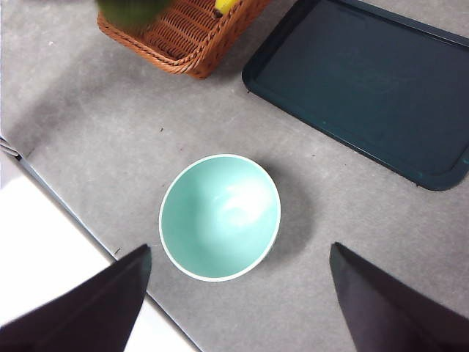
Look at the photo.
What would it take, sideways and vertically, for the arm to point at the tray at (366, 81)? Measure in cm. Leave out the unit. Use signs: + is right and up.
Answer:
[+14.0, +3.5]
Where's the basket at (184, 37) relative to you, gripper frame, all three ways? Measure in cm. Leave out the unit. Positive means right and up and forward.
Answer:
[-7.8, +8.3, +39.4]
How big is the sideways gap from the hand to the teal bowl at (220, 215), and which way? Measure in cm. Leave out the unit. Count right as positive.
Answer:
-2.2
By how much should the gripper move forward to bring its tips level with the tray? Measure in cm. Leave out the unit.
Answer:
27.7
